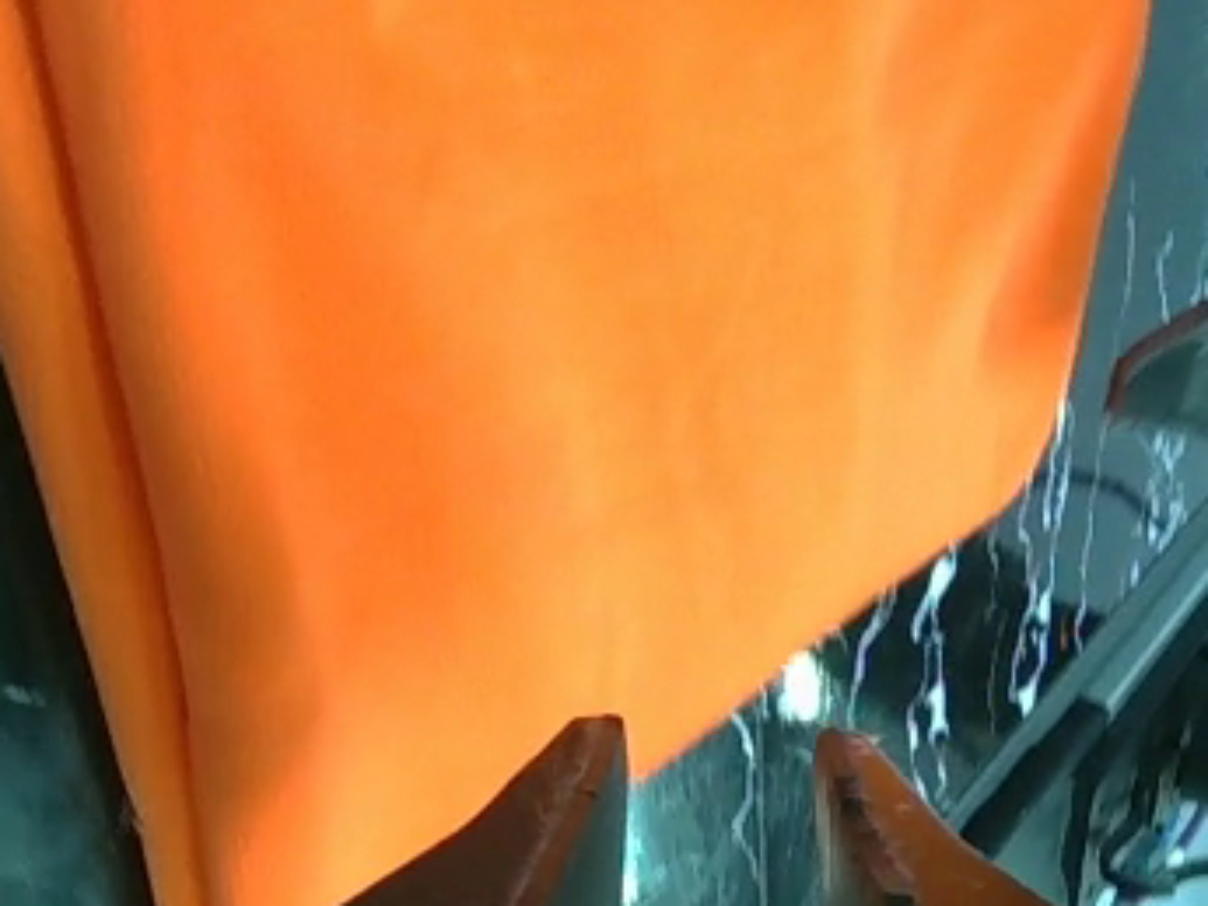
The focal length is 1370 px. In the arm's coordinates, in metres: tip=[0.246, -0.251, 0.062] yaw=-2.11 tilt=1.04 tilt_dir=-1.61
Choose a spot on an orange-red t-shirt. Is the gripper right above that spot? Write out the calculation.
Orange-red t-shirt: pixel (526, 176)
Where the gripper would land: (444, 666)
Gap right in the picture ~ 0.017 m
Gap up in the picture ~ 0.058 m
Picture right, in the arm's axes = (cos(yaw), sin(yaw)) = (cos(-2.11), sin(-2.11)) = (-0.513, -0.858)
Picture up, in the arm's axes = (-sin(yaw), cos(yaw)) = (0.858, -0.513)
Move = gap right * picture right + gap up * picture up = 0.017 * (-0.513, -0.858) + 0.058 * (0.858, -0.513) = (0.041, -0.044) m
New position = tip + move = (0.246, -0.251) + (0.041, -0.044) = (0.287, -0.295) m
Distance to move = sqrt(0.041**2 + (-0.044)**2) = 0.060 m
Lined up (within 0.02 m)? 0.060 >= 0.02, so no
